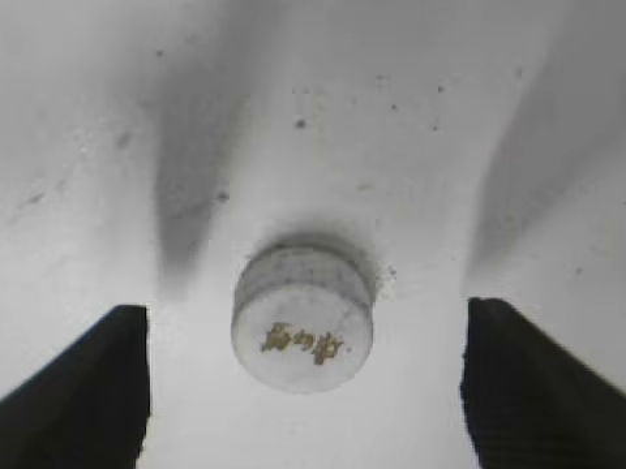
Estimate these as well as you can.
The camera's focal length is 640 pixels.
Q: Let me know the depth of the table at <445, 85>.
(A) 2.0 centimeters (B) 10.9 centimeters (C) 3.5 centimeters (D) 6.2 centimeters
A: B
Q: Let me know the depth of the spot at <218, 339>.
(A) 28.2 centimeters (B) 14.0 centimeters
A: B
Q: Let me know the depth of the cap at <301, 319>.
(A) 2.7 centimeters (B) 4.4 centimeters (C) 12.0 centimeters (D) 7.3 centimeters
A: C
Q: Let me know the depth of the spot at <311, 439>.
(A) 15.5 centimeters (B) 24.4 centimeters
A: A
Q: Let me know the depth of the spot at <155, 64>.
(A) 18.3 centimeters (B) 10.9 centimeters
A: B
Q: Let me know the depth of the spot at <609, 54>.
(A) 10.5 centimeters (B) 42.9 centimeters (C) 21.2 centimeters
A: A
